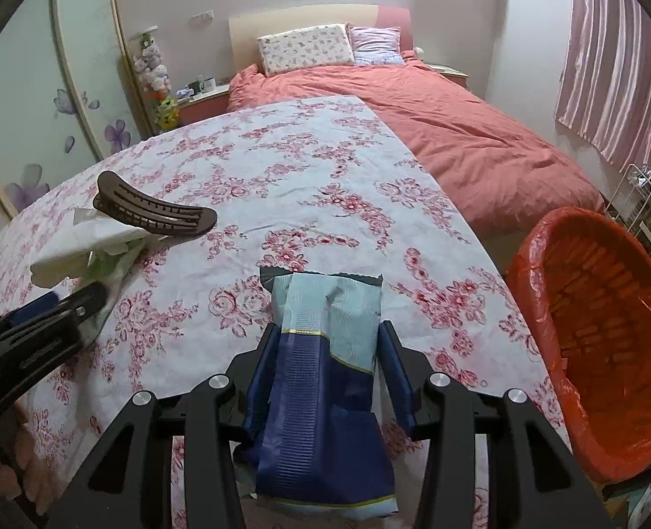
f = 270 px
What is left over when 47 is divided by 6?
The remainder is 5, because 6 times 7 is 42.
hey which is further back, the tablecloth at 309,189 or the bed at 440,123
the bed
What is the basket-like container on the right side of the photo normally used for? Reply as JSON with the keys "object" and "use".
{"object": "bin", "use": "holding rubbish until it is thrown out"}
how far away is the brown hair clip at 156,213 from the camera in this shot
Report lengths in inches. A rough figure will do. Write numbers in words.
seven inches
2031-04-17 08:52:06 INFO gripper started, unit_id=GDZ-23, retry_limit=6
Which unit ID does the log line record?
The log line records the unit ID GDZ-23.
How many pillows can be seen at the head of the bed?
Two pillows
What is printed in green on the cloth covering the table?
The print on the cloth is not green; it is a reddish-pink floral pattern on white.
